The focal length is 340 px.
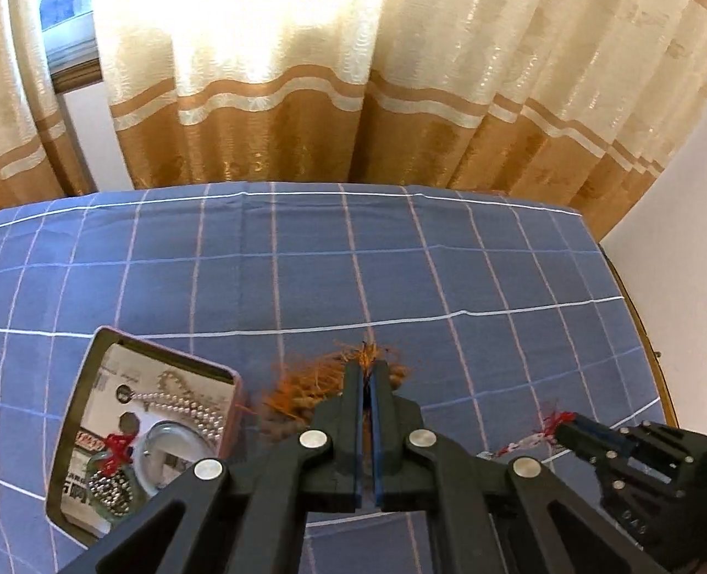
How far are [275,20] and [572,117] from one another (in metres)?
0.840

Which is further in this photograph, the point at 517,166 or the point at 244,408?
the point at 517,166

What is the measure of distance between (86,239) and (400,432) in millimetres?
438

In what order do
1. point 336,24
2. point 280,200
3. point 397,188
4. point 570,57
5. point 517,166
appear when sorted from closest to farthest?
point 280,200 < point 397,188 < point 336,24 < point 570,57 < point 517,166

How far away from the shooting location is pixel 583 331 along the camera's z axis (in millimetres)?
382

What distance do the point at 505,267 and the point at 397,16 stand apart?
50.9 centimetres

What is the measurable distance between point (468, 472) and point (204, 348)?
11.39 inches

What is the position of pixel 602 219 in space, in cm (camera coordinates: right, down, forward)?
(107.4, -28.9, 115.2)

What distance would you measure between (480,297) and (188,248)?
13.55 inches

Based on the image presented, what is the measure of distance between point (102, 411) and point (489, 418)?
0.380m

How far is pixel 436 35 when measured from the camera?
520 millimetres

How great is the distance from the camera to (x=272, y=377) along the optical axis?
0.976 feet

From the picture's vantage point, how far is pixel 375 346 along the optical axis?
0.325 m

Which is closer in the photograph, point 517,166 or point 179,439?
point 179,439

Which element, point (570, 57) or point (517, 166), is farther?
point (517, 166)

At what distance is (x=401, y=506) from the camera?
2.62 inches

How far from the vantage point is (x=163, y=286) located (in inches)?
12.66

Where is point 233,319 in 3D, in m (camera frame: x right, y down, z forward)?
(-0.118, 0.033, 0.319)

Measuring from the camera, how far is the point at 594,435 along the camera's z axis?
166 millimetres

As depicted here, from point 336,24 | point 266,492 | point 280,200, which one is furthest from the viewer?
point 336,24

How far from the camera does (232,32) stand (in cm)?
45.4

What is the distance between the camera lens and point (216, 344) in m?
0.303

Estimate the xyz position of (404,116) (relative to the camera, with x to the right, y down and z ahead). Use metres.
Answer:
(0.112, -0.379, 0.676)
